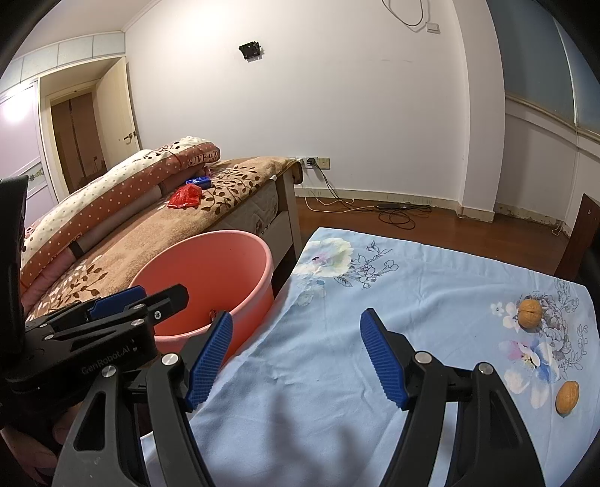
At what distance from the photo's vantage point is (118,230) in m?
0.489

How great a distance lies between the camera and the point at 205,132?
1.754 m

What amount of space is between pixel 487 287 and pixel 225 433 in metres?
0.343

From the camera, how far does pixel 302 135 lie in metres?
1.540

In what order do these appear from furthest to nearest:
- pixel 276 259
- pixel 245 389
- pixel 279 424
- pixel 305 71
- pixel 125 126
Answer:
pixel 125 126 > pixel 305 71 > pixel 276 259 > pixel 245 389 > pixel 279 424

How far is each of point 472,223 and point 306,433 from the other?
1.673 m

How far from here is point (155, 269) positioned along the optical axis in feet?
1.077

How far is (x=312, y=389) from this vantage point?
0.599ft

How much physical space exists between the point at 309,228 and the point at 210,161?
777mm

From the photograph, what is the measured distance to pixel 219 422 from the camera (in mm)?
155

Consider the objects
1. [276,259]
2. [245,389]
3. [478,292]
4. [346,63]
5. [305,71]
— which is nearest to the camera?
[245,389]

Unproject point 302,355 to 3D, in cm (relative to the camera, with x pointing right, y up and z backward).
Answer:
(0.4, -9.9, -21.2)

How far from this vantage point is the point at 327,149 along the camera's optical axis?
1.544 metres

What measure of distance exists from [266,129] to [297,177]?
90.6cm

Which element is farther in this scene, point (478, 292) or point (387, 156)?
point (387, 156)

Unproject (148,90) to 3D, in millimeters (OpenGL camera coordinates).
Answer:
(-1589, 1738, -1588)

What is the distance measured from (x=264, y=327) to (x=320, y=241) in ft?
0.543

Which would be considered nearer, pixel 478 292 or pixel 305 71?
pixel 478 292

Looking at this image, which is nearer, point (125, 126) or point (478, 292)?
point (478, 292)

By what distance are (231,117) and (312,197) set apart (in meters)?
0.964

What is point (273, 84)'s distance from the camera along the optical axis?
1348 mm

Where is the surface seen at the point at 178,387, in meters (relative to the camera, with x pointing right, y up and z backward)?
(-0.042, -0.046, -0.063)

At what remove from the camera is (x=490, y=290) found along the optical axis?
0.224 metres
